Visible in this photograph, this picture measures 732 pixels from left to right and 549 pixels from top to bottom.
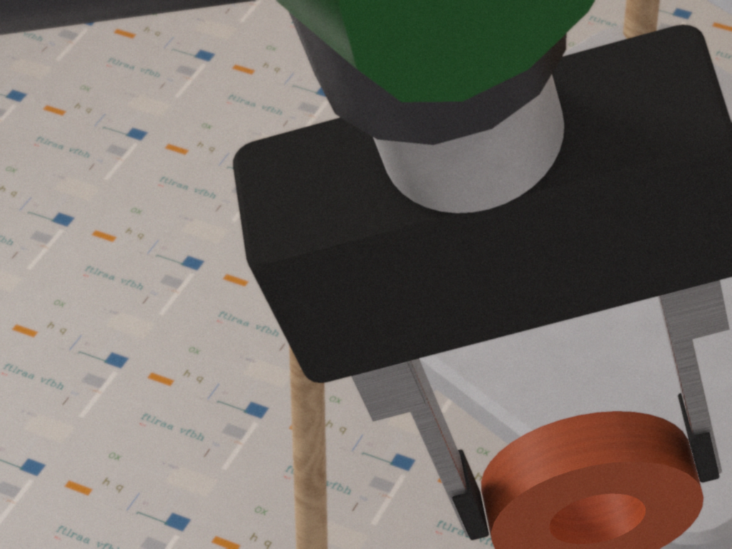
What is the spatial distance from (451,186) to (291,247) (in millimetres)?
47

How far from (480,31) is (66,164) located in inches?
79.85

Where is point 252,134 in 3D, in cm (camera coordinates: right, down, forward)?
(-12.8, -15.8, 250.2)

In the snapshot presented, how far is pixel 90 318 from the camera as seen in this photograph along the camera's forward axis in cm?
228.7

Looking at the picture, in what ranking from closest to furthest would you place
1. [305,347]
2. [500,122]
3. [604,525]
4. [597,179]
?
[500,122], [597,179], [305,347], [604,525]

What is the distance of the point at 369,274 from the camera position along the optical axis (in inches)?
22.59

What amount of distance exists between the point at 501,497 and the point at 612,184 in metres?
0.181

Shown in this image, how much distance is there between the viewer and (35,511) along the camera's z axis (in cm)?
209.8

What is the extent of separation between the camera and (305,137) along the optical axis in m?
0.586

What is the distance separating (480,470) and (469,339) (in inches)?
60.66

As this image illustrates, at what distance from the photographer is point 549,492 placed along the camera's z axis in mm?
705

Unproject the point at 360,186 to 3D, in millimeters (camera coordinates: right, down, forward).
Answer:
(-1, -23, 573)

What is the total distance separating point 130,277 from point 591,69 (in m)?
1.783

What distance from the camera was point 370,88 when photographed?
508 millimetres

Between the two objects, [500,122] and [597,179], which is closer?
[500,122]

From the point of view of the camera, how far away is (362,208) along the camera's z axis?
569 millimetres

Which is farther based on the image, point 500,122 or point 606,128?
point 606,128

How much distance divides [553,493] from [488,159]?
7.68 inches

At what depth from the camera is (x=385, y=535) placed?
207.6cm

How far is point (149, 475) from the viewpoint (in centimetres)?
213.0

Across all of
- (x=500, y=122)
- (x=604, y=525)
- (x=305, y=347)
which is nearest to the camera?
(x=500, y=122)

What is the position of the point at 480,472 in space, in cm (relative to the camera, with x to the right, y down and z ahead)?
(11.0, 19.1, 213.2)
